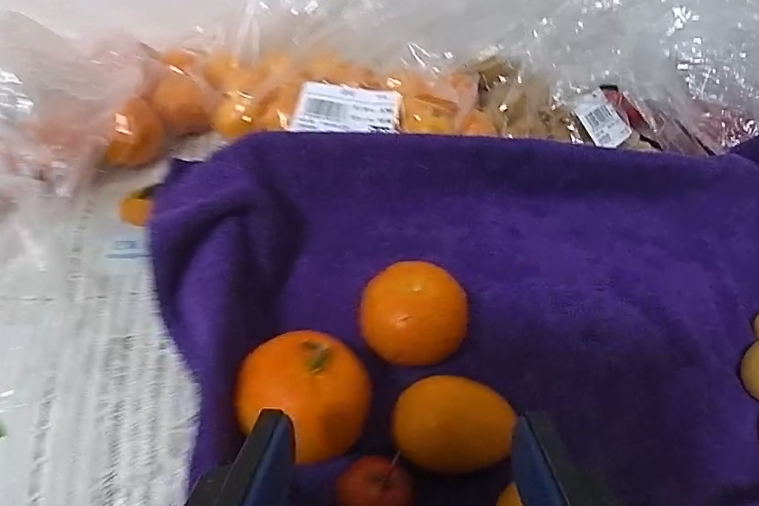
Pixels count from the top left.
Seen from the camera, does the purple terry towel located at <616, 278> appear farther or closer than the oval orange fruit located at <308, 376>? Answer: farther
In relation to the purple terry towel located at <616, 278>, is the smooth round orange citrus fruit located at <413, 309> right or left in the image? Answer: left
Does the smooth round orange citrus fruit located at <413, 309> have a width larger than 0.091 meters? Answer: no
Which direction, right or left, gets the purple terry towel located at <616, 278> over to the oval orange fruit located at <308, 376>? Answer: left
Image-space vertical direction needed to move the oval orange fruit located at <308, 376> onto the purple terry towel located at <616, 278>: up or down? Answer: up
